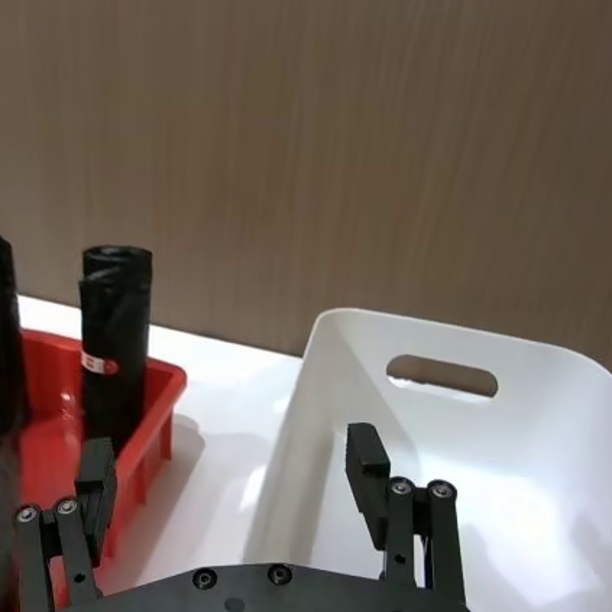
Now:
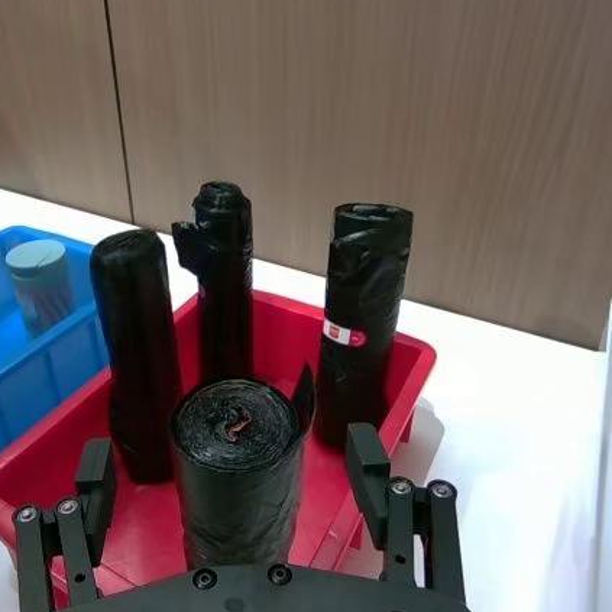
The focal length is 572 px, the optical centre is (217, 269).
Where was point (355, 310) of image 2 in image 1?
[104, 341]
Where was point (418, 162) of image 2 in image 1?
[183, 208]
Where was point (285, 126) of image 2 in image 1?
[65, 175]
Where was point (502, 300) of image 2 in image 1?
[262, 326]
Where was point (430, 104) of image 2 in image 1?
[187, 158]
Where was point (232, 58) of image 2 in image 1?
[11, 110]
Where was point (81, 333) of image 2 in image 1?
out of view
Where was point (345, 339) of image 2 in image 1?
[99, 368]
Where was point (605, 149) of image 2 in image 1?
[321, 197]
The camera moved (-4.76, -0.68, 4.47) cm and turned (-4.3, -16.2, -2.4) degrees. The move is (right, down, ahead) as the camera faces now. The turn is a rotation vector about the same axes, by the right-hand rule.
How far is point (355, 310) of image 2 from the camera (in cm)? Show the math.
Same point in image 1: (104, 341)
Lens distortion: small
Without the rotation = (104, 341) rotated by (4.3, 16.2, 2.4) degrees = (266, 295)
Disparity in x = 266 − 355 = -89 px
Pixels from centre = 266 − 217 = 49 px
Depth = (focal length × move right − pixels from centre × move ahead) ÷ disparity = (572 × (-4.76) − 49 × 4.47) ÷ (-89) = (-2722.72 − 219.03) ÷ (-89) = -2941.75 ÷ (-89) = 33.1 cm
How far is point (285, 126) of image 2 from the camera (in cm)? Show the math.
Same point in image 1: (65, 175)
Lens distortion: small
Without the rotation = (65, 175) rotated by (4.3, 16.2, 2.4) degrees = (234, 131)
Disparity in x = 234 − 285 = -51 px
Pixels from centre = 234 − 217 = 17 px
Depth = (focal length × move right − pixels from centre × move ahead) ÷ disparity = (572 × (-4.76) − 17 × 4.47) ÷ (-51) = (-2722.72 − 75.99) ÷ (-51) = -2798.71 ÷ (-51) = 54.9 cm
